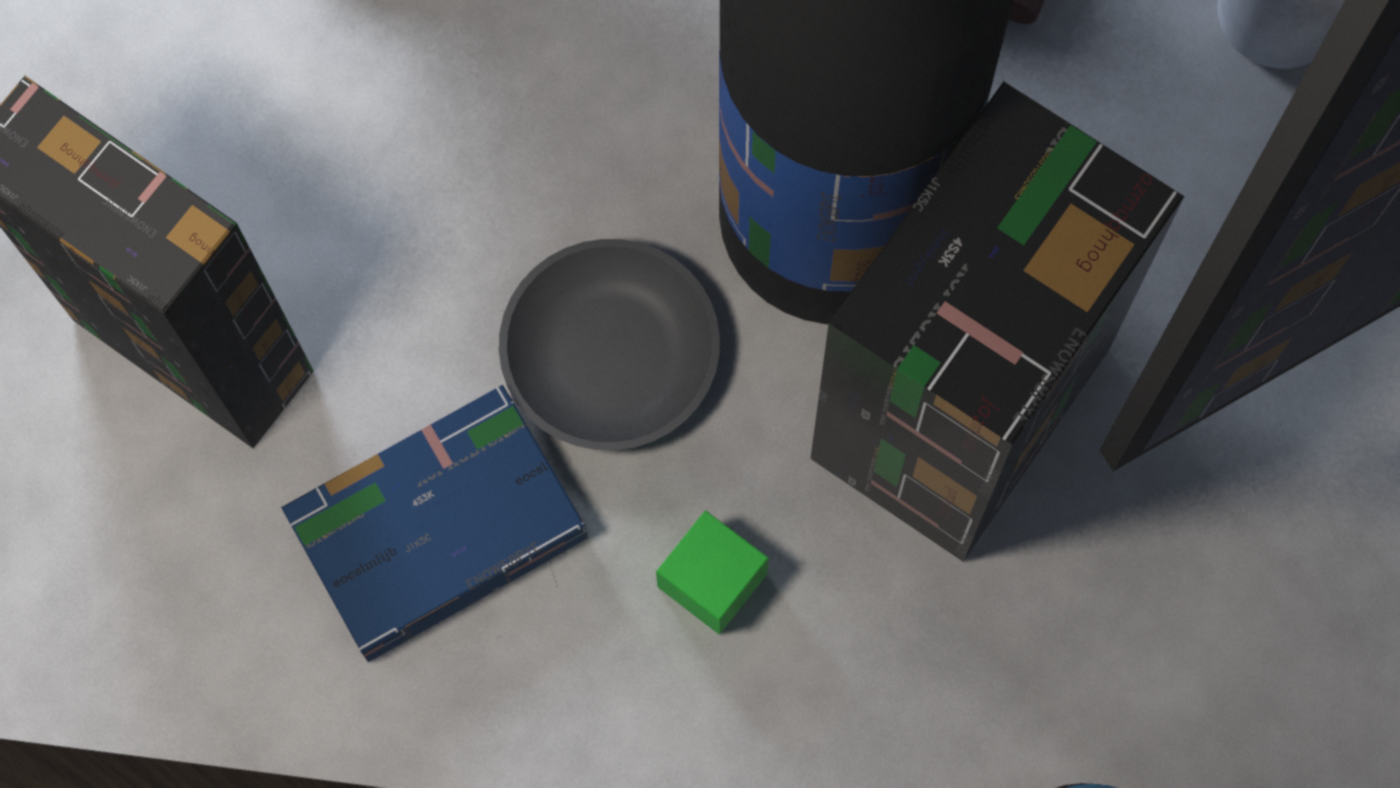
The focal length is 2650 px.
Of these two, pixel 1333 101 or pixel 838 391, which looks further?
pixel 838 391

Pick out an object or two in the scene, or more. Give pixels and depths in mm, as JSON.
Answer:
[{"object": "cube", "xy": [712, 572], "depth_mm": 923}, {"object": "box", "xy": [985, 318], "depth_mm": 803}]

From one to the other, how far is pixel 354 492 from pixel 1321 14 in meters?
0.382

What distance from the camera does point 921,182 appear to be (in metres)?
0.848

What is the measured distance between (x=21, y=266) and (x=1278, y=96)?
47.5 centimetres

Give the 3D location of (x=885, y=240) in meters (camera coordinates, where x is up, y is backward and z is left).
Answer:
(0.052, -0.891, -0.062)

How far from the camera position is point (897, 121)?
78.6cm

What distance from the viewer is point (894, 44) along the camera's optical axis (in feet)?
2.443

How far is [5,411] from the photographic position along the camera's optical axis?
38.20 inches

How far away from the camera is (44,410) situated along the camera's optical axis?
97.0 centimetres

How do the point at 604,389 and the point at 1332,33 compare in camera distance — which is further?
the point at 604,389

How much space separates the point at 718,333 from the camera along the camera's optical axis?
960 millimetres

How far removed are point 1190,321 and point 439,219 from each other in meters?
0.384

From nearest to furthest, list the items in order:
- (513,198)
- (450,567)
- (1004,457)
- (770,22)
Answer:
1. (770,22)
2. (1004,457)
3. (450,567)
4. (513,198)

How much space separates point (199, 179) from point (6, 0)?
107 mm

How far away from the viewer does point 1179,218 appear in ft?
3.241

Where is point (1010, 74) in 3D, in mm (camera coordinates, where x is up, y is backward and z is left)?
(121, -1004, -118)

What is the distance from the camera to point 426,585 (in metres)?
0.929
